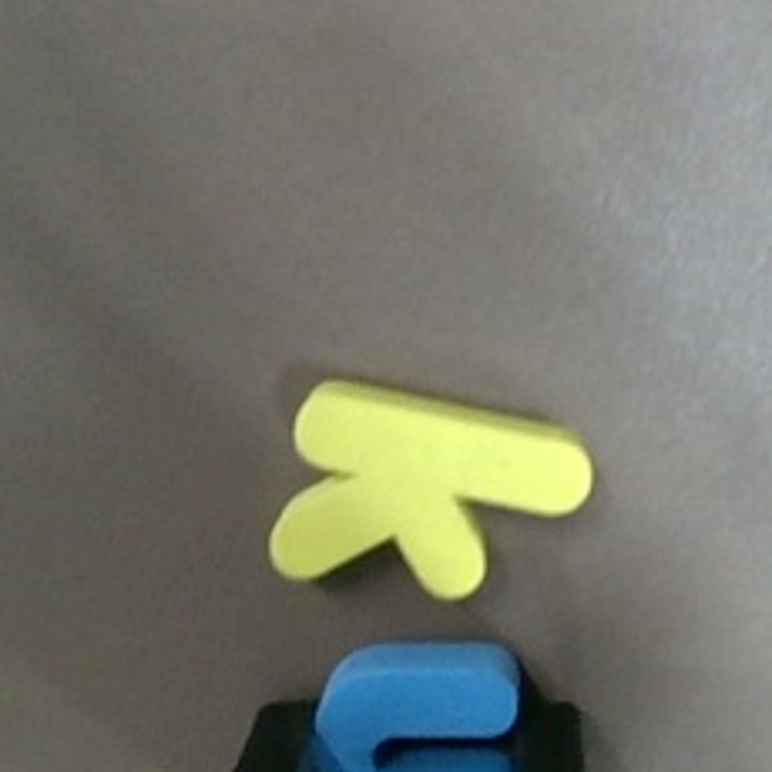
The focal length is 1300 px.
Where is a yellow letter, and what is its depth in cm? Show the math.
Location: (424, 478)
Endpoints: (417, 581), (453, 403)
Size in pixels = √((453 − 417)² + (581 − 403)²) = 182 px
Real size ≈ 2.1 cm
Distance = focal length × real size ÷ size in pixels = 1300 × 2.1 ÷ 182 = 15.0 cm
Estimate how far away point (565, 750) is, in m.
0.15
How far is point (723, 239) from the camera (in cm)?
15.0
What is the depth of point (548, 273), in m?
0.15
